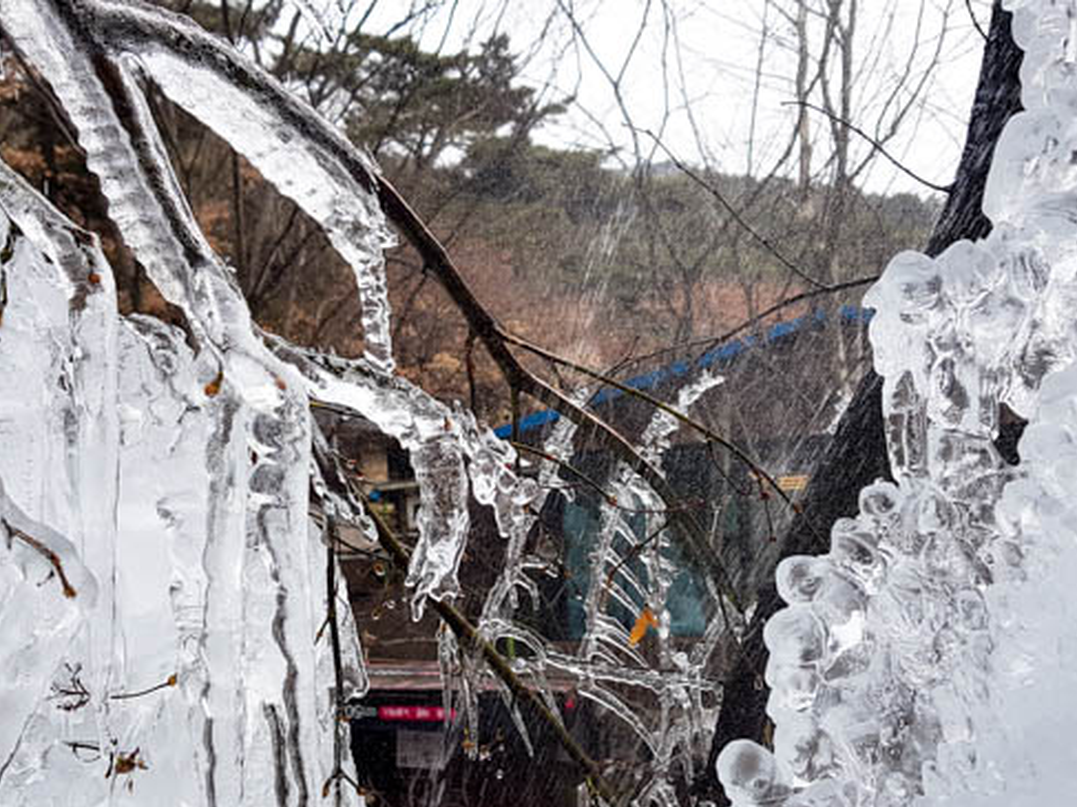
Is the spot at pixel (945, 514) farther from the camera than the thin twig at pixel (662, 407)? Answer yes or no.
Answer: No.
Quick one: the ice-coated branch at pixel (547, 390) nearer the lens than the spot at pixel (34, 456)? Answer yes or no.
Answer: No.
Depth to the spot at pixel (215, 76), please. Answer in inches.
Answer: That's 41.0in.
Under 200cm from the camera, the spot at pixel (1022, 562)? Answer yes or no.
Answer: Yes.
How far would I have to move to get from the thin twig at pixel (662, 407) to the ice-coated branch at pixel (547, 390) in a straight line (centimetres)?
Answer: Approximately 11.4cm.
